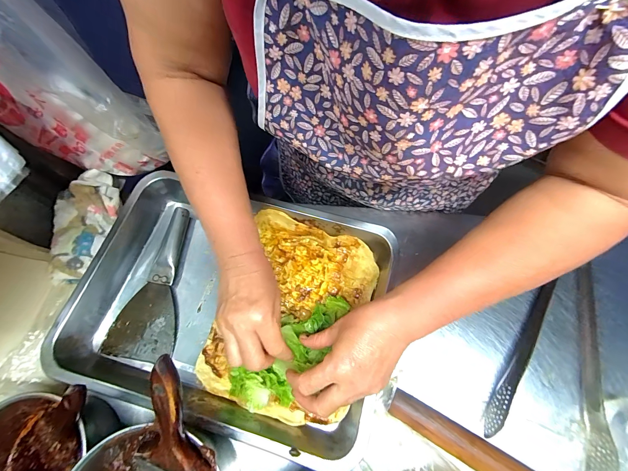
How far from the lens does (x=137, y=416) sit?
0.364m

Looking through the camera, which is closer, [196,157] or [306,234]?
[196,157]

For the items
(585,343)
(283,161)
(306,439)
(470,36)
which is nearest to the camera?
(470,36)

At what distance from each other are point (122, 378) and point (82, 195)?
0.863 ft

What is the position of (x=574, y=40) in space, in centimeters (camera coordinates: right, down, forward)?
(13.7, -10.2, 15.0)

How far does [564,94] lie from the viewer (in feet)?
0.558

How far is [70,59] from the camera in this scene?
11.43 inches

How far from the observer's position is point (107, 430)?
0.342 metres

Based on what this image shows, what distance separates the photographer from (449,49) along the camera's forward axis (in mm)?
139

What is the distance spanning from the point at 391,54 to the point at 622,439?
516 millimetres

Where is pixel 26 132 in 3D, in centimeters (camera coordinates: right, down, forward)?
(-33.7, -12.1, 33.4)

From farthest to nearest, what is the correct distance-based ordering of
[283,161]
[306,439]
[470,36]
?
[283,161]
[306,439]
[470,36]

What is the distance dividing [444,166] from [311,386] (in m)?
0.240

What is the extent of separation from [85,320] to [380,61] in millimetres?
466

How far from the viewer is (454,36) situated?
0.134 meters

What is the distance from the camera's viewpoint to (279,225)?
16.86 inches

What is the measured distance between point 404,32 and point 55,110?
1.382 feet

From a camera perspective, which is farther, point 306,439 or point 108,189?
point 108,189

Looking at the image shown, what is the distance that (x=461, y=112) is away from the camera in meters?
0.191

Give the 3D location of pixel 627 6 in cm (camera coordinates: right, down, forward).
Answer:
(14.5, -10.5, 13.1)

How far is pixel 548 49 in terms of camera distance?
155 millimetres

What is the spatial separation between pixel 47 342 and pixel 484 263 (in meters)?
0.497
